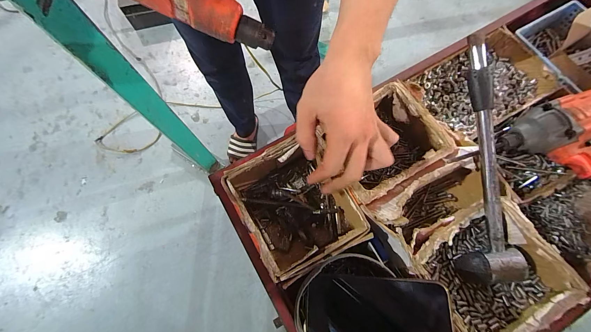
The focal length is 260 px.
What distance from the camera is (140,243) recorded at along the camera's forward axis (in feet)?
3.29

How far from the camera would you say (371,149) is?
28.8cm

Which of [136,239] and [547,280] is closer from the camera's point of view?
[547,280]

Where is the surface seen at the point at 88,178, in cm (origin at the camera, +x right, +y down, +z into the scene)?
(-86.5, 5.3, 108.7)

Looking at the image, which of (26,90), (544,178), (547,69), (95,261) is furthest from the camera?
(26,90)

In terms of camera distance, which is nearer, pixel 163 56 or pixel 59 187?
pixel 59 187

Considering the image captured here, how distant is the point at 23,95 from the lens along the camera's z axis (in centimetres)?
122.3

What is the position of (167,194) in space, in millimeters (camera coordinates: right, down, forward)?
(-520, 115, 1055)

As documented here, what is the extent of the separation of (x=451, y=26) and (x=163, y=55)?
139.2cm

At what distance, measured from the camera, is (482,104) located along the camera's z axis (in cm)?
30.2

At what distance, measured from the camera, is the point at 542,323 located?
275 mm

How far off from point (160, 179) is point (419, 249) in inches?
40.89

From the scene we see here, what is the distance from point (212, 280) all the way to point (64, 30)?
2.764 feet

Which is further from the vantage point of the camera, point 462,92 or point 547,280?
point 462,92

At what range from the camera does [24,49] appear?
1297 mm

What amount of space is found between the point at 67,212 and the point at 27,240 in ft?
0.57

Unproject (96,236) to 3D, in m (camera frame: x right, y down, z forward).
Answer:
(-0.788, 0.280, 1.026)

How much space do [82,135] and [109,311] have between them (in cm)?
74.7

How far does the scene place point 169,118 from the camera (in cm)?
67.9

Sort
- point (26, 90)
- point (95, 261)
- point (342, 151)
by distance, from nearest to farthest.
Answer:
point (342, 151) → point (95, 261) → point (26, 90)

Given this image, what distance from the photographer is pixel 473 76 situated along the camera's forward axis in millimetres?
304

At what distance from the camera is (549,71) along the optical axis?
14.87 inches

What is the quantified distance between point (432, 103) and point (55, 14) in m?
0.58
